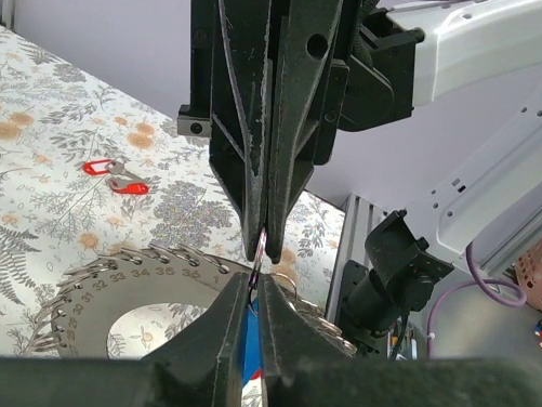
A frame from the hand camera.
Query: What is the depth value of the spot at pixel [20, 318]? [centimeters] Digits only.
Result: 35.2
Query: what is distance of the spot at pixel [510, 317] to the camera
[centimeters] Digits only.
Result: 70.2
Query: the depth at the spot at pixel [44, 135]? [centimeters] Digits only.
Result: 55.7
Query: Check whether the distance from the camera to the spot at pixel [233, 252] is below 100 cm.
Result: Yep
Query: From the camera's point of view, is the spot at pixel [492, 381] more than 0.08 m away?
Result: Nope
